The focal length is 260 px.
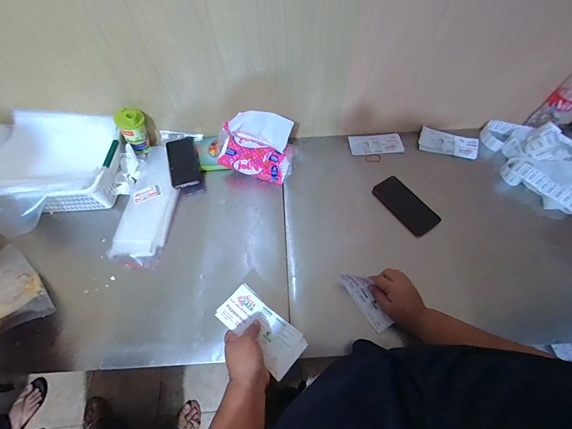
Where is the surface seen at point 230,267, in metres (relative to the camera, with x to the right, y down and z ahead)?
(-0.127, 0.121, 0.594)

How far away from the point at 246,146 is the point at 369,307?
473 mm

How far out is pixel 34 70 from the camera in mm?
596

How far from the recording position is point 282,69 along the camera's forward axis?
2.041 ft

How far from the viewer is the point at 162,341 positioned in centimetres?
52.3

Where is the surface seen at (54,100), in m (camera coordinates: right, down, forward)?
(-0.583, -0.287, 0.661)

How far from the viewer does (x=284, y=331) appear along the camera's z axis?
47.9cm

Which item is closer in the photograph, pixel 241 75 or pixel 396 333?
pixel 396 333

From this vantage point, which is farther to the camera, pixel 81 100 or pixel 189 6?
pixel 81 100

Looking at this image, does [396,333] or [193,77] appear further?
[193,77]

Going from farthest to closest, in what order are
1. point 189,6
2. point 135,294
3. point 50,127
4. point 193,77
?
point 50,127 > point 193,77 > point 135,294 > point 189,6

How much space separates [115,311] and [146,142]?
0.454 m

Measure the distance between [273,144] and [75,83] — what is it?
1.602 feet

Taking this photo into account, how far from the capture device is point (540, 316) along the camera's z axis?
0.661 metres

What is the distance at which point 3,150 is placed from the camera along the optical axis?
2.197ft

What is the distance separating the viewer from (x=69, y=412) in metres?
1.075

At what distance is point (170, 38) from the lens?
0.556 metres

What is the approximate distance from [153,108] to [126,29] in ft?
0.622

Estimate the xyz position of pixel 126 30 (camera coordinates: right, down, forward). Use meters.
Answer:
(-0.324, -0.376, 0.534)

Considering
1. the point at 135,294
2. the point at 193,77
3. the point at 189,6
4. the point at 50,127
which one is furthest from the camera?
the point at 50,127

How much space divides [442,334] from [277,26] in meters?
0.672

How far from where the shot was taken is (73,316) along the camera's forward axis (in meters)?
0.550

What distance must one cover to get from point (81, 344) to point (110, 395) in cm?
82.0
